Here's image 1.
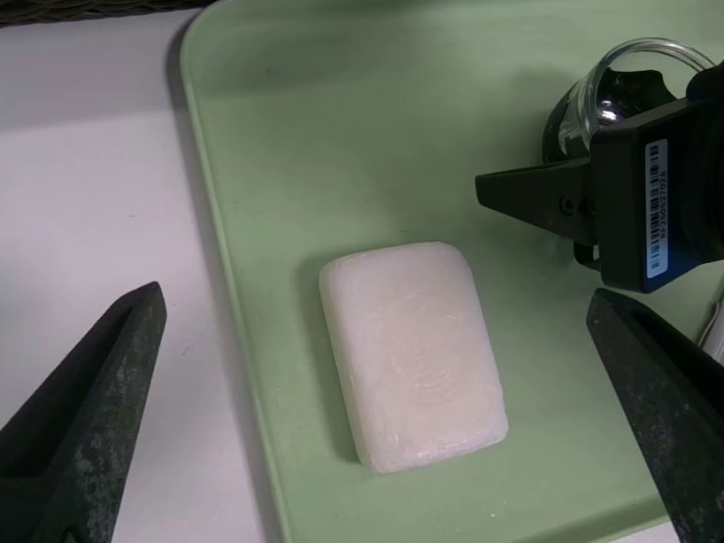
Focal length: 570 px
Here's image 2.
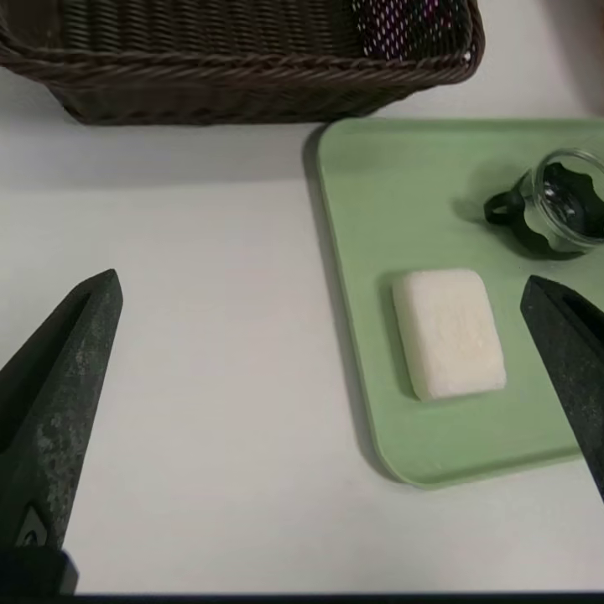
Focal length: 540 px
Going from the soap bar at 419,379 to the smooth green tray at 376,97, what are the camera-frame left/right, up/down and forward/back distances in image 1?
left 12 mm; up 128 mm; forward 50 mm

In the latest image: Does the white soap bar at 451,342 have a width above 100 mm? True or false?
false

